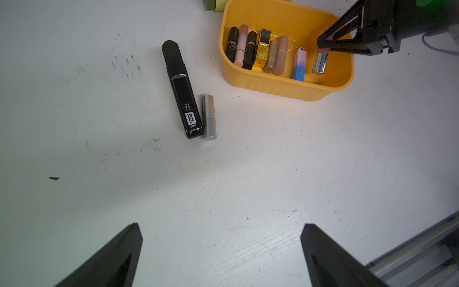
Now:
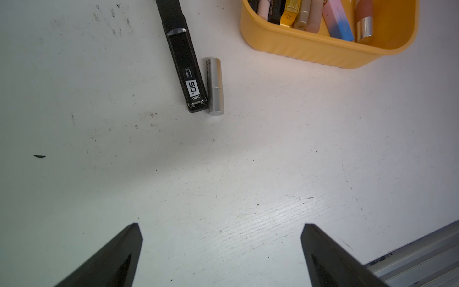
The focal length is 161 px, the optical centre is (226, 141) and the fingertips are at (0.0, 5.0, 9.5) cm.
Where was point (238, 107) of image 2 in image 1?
[228, 133]
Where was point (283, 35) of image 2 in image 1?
[253, 77]
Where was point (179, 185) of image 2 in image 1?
[177, 202]
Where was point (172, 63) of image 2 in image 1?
[173, 99]
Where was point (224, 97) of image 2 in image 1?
[216, 125]
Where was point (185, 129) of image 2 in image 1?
[184, 152]
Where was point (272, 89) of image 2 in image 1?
[253, 117]
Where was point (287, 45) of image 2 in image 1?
[258, 84]
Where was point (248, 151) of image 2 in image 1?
[237, 170]
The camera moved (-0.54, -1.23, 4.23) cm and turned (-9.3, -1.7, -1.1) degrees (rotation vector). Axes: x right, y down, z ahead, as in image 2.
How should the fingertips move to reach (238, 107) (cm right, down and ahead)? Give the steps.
Same point in image 1: (228, 133)
Lens distortion: small
Without the rotation = (228, 133) rotated by (9.3, 1.7, 1.1) degrees = (233, 106)
Disparity in x = 233 - 238 = -5 px, too small to triangulate
Depth by eye ≈ 25.1 cm
Right of the camera ≈ 1.9 cm
Down from the camera ≈ -5.0 cm
From the fingertips = (right, down, depth) - fingertips = (1.9, -5.0, 25.1) - (0.0, 5.0, 9.5) = (1.9, -10.0, 15.6) cm
Is that point where the fingertips would close? no
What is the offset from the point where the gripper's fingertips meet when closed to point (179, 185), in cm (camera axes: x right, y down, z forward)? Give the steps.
Same point in image 1: (177, 202)
Lens distortion: small, but non-square pixels can throw off triangulation
Depth by eye ≈ 23.3 cm
Right of the camera ≈ -6.7 cm
Down from the camera ≈ 5.9 cm
From the fingertips = (right, down, depth) - fingertips = (-6.7, 5.9, 23.3) - (0.0, 5.0, 9.5) = (-6.7, 0.9, 13.8) cm
Is that point where the fingertips would close? no
